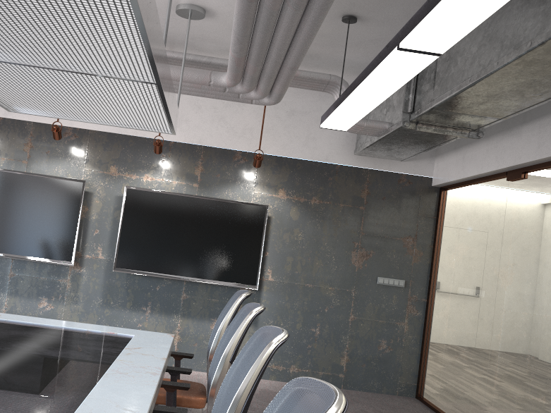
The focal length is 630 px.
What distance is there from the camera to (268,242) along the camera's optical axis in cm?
713

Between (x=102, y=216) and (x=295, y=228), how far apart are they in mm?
2192

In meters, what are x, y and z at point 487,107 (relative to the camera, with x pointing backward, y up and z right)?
(-4.60, 0.71, 1.52)

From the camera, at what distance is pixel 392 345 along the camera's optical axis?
7.21 m

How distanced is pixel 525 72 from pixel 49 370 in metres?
3.09

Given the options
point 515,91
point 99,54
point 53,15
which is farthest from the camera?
point 515,91

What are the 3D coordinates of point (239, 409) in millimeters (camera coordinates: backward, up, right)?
(-2074, -679, -120)

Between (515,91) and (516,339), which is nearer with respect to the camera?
(515,91)

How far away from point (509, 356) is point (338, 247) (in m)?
2.40

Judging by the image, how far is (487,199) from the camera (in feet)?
20.2

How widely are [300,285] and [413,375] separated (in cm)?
166

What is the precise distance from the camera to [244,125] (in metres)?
7.17

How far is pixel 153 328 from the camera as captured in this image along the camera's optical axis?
273 inches

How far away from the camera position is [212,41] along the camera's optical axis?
594 centimetres

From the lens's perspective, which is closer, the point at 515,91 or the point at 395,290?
the point at 515,91

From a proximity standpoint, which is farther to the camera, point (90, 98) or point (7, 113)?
point (7, 113)

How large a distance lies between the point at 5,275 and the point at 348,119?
441 centimetres

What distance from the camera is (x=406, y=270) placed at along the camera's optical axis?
7283mm

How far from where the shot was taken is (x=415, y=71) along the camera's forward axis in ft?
10.6

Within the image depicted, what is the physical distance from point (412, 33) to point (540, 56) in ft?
3.59

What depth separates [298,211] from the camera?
7183 millimetres

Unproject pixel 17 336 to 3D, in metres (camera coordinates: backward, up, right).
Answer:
(-3.64, -0.78, -1.53)

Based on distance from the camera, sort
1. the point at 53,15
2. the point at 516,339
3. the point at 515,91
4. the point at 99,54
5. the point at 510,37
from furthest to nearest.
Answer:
the point at 516,339
the point at 515,91
the point at 510,37
the point at 99,54
the point at 53,15
